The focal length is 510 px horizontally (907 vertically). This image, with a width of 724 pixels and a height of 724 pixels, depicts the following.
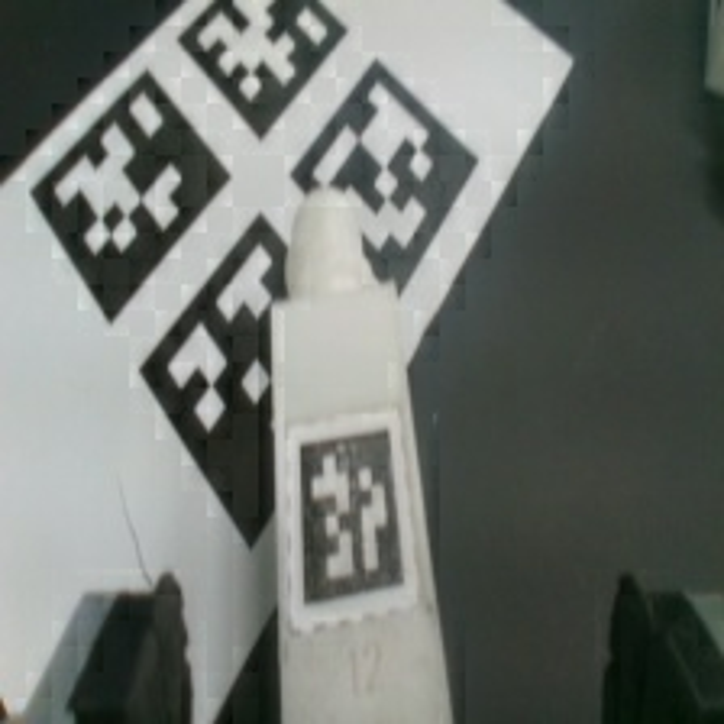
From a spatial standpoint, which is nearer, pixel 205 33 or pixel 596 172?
pixel 596 172

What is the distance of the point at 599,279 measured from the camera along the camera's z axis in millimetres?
163

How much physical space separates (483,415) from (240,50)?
0.402 feet

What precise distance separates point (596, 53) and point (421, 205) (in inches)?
3.34

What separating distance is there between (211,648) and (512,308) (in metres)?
0.102

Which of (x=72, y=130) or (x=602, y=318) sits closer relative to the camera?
(x=602, y=318)

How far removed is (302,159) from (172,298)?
2.01 inches

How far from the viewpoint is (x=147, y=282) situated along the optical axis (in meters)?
0.159

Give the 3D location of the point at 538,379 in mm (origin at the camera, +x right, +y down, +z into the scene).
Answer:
(50, 4, 150)

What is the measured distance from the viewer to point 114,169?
0.575 feet

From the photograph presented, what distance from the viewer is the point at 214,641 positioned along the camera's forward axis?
12.4 centimetres

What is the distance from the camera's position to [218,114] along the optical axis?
0.185 meters

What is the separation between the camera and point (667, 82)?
0.195m

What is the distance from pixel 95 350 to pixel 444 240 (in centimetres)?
10.8

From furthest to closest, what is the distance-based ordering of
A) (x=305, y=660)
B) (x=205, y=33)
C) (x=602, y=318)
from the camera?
(x=205, y=33) > (x=602, y=318) > (x=305, y=660)

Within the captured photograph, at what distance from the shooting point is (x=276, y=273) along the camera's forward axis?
0.161 metres

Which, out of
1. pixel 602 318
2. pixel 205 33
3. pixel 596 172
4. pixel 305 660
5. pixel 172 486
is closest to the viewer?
pixel 305 660

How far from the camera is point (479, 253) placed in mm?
166

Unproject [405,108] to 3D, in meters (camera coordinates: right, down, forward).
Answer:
(0.014, -0.051, 0.188)

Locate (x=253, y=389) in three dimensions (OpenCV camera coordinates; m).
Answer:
(-0.033, 0.005, 0.147)

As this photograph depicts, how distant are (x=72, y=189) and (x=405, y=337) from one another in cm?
11.5

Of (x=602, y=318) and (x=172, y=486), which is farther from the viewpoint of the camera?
(x=602, y=318)

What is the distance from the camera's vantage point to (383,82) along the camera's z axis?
0.631 ft
